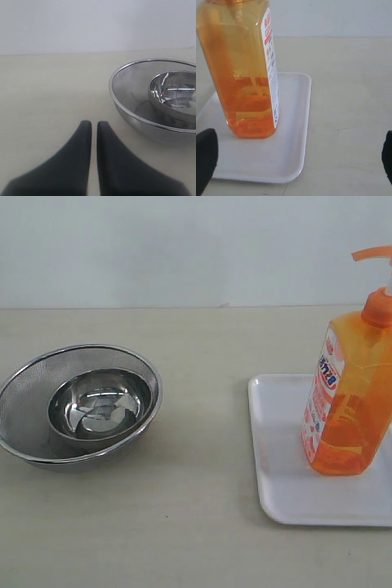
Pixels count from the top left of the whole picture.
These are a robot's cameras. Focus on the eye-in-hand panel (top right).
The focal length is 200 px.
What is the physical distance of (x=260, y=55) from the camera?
24.0 centimetres

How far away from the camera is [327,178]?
0.913 feet

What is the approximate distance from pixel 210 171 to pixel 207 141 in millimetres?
18

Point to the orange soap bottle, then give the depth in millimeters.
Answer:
[243, 73], 257 millimeters

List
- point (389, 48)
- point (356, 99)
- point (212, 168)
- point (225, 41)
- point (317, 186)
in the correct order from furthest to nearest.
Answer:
1. point (389, 48)
2. point (356, 99)
3. point (317, 186)
4. point (225, 41)
5. point (212, 168)

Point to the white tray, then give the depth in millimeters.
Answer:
[292,123], 358 millimeters

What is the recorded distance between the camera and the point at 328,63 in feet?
1.699

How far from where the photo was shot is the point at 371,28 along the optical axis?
0.609 metres

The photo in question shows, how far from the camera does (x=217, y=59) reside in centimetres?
24.4

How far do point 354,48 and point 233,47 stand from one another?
0.432m

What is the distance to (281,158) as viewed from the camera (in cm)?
30.5

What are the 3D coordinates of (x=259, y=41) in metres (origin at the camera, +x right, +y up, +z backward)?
(-0.040, 0.064, -0.229)

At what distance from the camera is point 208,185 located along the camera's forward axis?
282 mm

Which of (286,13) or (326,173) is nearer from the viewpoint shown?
(326,173)

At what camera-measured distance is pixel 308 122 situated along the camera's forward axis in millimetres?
359

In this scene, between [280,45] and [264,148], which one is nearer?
[264,148]

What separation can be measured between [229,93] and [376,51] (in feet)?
1.451

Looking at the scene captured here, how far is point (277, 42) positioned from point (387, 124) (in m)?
0.420

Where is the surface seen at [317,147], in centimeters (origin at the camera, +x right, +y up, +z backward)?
(3.7, -7.7, -31.8)
